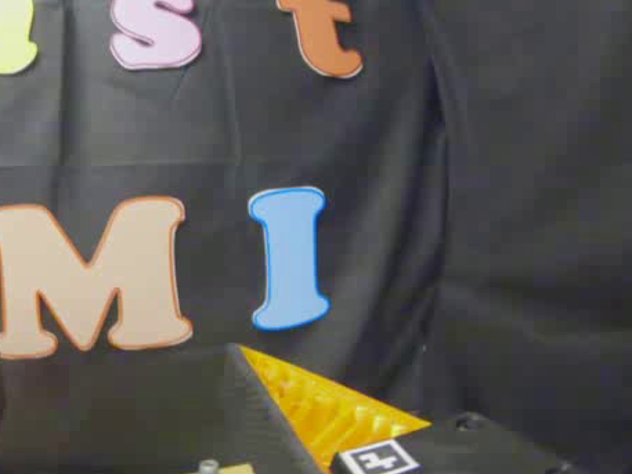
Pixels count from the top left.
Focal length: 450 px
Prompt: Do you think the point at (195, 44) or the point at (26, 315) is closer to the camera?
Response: the point at (26, 315)

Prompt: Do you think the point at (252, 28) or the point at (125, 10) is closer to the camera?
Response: the point at (125, 10)

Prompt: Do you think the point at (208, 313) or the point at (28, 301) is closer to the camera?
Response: the point at (28, 301)

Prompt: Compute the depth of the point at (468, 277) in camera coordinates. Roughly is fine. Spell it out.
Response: one thousand thirty-eight millimetres

